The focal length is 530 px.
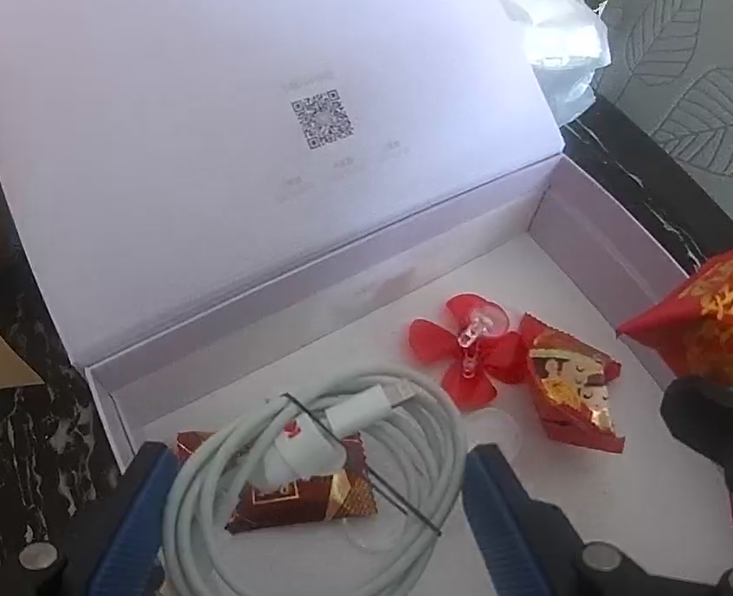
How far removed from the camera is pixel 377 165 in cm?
19.4

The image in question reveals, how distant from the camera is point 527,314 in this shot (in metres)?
0.24

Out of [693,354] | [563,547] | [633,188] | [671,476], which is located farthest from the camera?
[633,188]

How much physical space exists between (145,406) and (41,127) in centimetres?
11.1

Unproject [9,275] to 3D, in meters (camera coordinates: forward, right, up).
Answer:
(0.234, -0.186, 0.012)

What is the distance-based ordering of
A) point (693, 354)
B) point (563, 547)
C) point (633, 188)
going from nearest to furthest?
point (563, 547)
point (693, 354)
point (633, 188)

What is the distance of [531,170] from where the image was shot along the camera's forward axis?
22.7 cm

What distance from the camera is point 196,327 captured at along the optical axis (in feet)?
0.57

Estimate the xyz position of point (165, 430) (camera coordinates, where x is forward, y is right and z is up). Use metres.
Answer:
(0.200, -0.081, -0.054)

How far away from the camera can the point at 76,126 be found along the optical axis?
15.1 cm

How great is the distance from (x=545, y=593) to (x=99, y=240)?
0.16m

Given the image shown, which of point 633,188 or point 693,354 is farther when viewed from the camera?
point 633,188

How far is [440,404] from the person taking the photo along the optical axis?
12.4 cm

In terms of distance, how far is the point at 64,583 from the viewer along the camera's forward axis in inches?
2.53

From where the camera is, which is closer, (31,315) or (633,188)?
(31,315)

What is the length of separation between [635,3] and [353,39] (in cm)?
38.9

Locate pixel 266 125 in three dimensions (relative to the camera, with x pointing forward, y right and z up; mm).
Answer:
(177, -34, 61)

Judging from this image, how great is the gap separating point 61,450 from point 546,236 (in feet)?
0.83

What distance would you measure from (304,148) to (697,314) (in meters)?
0.14

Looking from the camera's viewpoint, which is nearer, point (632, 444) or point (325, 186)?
point (325, 186)

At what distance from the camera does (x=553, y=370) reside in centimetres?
20.5

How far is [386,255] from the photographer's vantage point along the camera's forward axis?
210mm

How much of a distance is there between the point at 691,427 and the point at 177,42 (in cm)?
19.5
